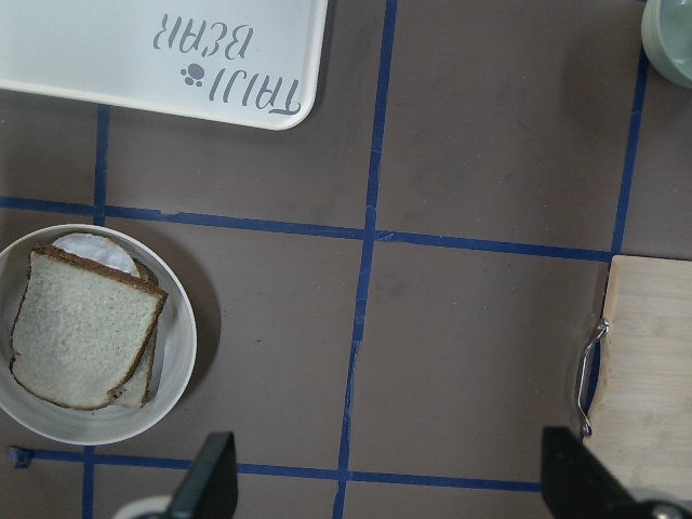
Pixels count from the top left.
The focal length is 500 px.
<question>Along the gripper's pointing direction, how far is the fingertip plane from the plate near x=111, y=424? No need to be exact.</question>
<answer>291 mm</answer>
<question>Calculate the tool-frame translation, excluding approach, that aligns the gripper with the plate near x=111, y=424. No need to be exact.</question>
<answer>Left: 231 mm, down: 128 mm</answer>
